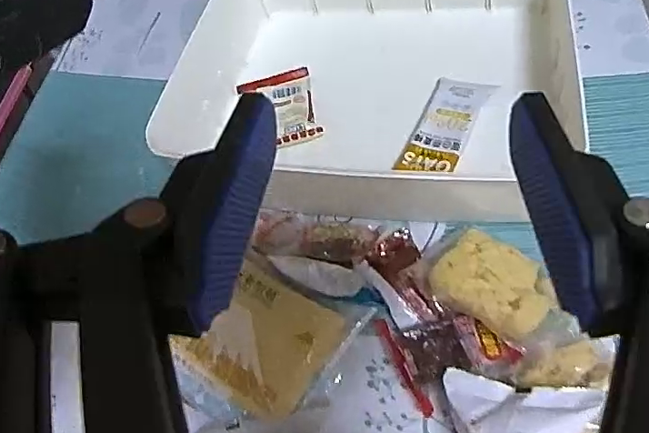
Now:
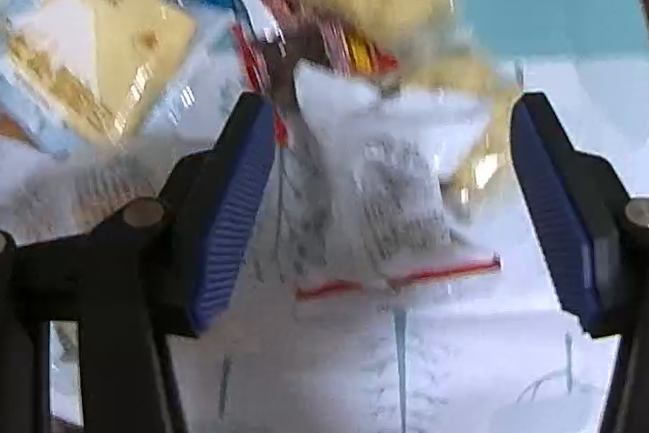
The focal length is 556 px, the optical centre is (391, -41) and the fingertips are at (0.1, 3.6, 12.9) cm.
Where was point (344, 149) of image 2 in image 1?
out of view
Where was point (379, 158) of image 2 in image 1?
out of view
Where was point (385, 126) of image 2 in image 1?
[522, 421]
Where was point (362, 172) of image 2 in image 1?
out of view
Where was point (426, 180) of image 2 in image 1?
out of view
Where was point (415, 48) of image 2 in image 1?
[538, 343]
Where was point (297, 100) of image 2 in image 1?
[447, 396]
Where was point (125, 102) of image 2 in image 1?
[287, 385]
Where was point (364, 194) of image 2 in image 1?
out of view
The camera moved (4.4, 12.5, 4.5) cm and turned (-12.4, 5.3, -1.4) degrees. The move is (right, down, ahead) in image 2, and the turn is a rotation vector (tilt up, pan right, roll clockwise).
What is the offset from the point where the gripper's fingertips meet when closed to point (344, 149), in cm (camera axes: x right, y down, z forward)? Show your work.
Same point in image 1: out of view, so can't triangulate
Depth ≈ 20.8 cm
Right of the camera ≈ -1.8 cm
Down from the camera ≈ 7.4 cm
Offset = (right, down, depth) - fingertips = (-1.8, 7.4, 20.8) - (0.1, 3.6, 12.9) = (-1.9, 3.8, 7.9) cm
Is that point where the fingertips would close? no
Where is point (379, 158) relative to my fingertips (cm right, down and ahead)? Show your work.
Same point in image 1: out of view, so can't triangulate
Depth ≈ 20.2 cm
Right of the camera ≈ -0.5 cm
Down from the camera ≈ 7.6 cm
Offset = (right, down, depth) - fingertips = (-0.5, 7.6, 20.2) - (0.1, 3.6, 12.9) = (-0.6, 4.0, 7.3) cm
Is that point where the fingertips would close? no
